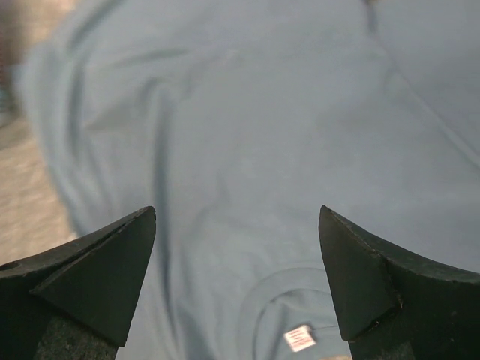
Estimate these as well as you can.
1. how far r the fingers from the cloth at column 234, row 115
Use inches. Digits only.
8.5
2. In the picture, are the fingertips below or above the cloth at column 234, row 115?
below
